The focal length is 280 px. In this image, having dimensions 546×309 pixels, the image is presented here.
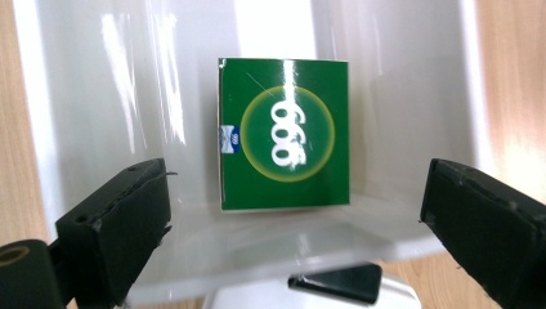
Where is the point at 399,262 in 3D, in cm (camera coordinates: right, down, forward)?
(11.8, 9.8, 25.5)

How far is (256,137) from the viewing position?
0.512 ft

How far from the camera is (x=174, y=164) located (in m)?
0.23

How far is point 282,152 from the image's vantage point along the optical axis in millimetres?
158

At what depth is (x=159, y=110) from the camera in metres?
0.23

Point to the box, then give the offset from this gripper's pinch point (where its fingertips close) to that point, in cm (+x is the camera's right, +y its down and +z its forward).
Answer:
[285, 151], offset (-0.1, -1.0, 4.6)

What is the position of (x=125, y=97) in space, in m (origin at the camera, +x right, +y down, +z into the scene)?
(-0.118, -0.047, 0.224)

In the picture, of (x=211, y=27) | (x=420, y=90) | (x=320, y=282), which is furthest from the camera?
(x=420, y=90)

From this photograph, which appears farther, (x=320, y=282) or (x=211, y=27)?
(x=211, y=27)

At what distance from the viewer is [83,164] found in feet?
0.72

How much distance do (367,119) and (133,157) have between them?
0.20 meters

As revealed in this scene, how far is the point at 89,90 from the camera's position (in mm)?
221

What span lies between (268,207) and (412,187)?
167 millimetres

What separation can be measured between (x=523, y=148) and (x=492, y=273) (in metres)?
0.28

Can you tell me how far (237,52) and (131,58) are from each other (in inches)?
3.35

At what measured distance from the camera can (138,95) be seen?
225 millimetres

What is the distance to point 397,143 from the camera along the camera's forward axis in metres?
0.26

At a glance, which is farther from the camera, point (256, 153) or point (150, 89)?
point (150, 89)
